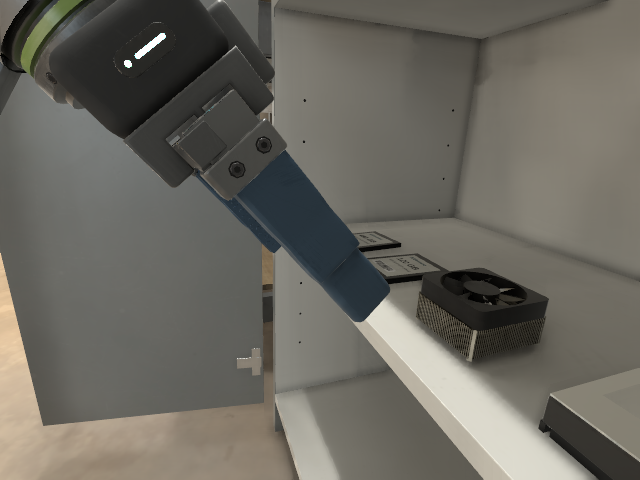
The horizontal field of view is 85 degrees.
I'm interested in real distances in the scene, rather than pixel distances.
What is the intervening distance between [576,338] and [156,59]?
14.20 inches

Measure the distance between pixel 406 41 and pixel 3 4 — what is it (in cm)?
60.5

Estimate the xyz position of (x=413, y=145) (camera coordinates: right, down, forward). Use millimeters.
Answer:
(174, -176, 655)

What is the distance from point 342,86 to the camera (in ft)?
1.902

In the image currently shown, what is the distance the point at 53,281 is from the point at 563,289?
726mm

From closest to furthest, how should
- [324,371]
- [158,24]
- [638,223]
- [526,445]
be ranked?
[158,24] → [526,445] → [638,223] → [324,371]

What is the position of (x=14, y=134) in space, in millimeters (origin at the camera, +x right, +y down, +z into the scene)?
(-433, -149, 498)

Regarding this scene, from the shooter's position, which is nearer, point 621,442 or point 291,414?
point 621,442

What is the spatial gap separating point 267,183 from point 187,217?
0.507 meters

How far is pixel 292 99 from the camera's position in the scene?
55.9 centimetres

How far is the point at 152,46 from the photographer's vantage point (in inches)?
3.99

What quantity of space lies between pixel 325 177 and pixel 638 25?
1.453 feet

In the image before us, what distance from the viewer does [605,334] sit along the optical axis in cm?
30.9

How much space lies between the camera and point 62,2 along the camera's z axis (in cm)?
11.1

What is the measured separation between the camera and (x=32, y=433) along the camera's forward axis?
71.9cm

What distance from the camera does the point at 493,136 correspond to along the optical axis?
627 millimetres

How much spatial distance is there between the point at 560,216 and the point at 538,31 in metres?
0.284

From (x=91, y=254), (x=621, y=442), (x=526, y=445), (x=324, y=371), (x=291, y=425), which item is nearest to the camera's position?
(x=621, y=442)

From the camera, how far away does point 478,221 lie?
2.209ft

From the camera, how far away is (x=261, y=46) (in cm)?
68.1

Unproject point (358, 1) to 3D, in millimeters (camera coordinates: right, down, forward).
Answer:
(52, -325, 478)

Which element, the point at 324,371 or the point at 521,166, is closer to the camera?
the point at 521,166

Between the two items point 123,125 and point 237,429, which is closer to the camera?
point 123,125
